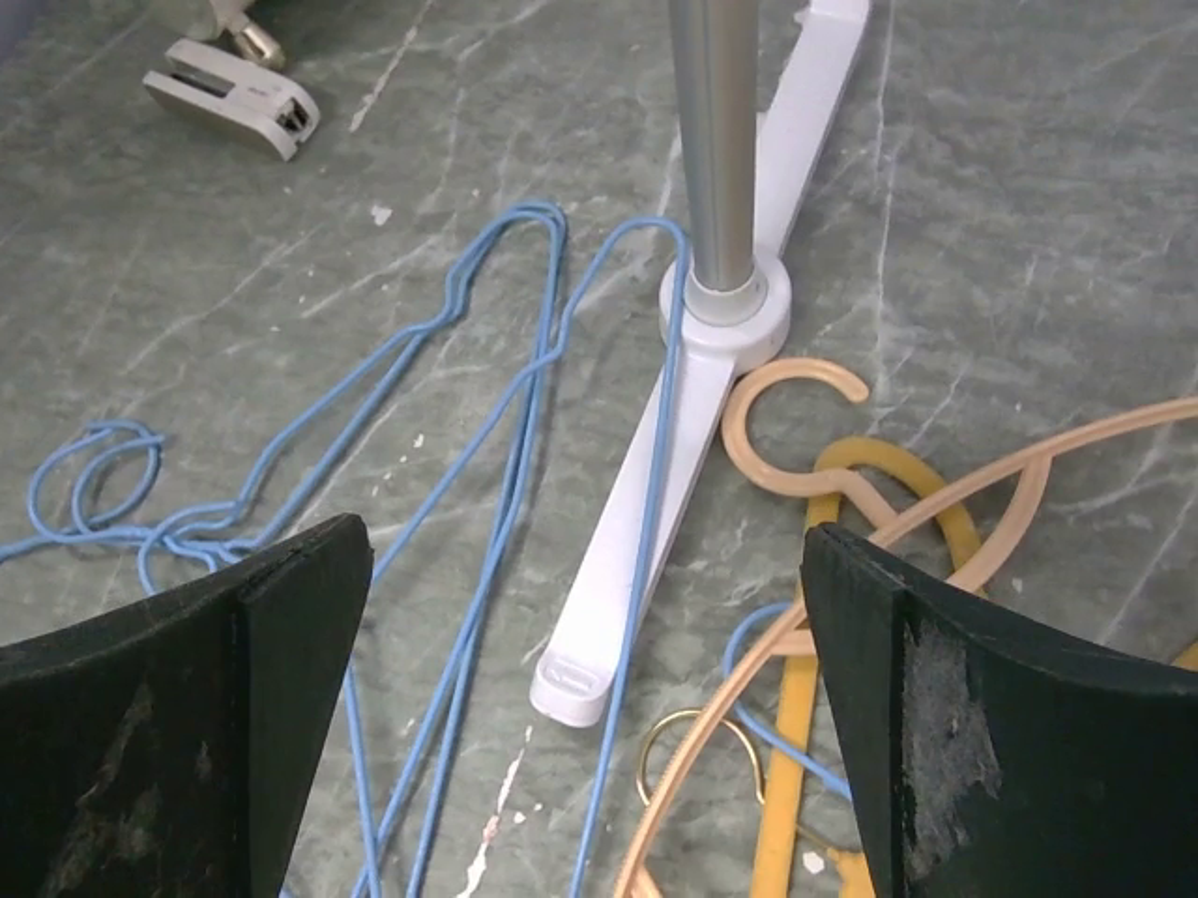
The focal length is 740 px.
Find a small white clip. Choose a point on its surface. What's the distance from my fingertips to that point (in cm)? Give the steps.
Where the fingertips would meet: pixel (597, 527), depth ≈ 14.9 cm
Small white clip: pixel (238, 98), depth ≈ 40.3 cm
Ahead = object depth − fingertip depth = 40.3 − 14.9 = 25.4 cm
Right of the fingertips ≈ -20.4 cm
Down from the fingertips ≈ -20.8 cm
Distance = √(ahead² + right² + down²) = √(25.4² + (-20.4)² + (-20.8)²) = 38.7 cm
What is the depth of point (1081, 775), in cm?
6.1
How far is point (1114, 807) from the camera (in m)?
0.058
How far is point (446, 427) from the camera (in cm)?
34.8
